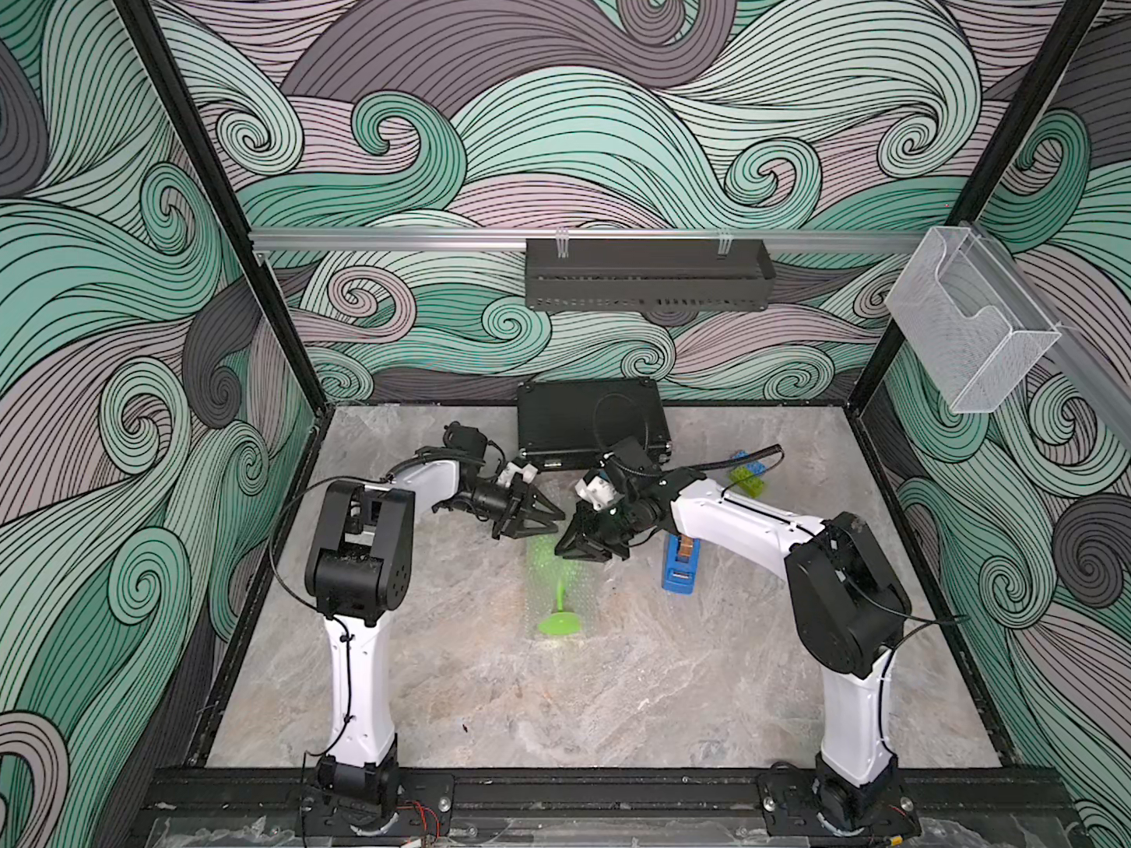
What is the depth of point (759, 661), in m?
0.877
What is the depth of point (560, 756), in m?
0.794
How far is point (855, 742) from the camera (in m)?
0.603
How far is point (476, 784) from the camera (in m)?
0.778
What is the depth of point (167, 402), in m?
0.811
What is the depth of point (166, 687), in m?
0.801
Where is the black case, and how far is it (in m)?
(595, 420), 0.798 m
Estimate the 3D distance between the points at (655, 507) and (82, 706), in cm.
71.8
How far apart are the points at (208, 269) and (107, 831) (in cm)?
78.4
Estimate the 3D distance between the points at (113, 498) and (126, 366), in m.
0.171
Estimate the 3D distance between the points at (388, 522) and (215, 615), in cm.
53.8
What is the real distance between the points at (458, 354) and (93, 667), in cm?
77.3
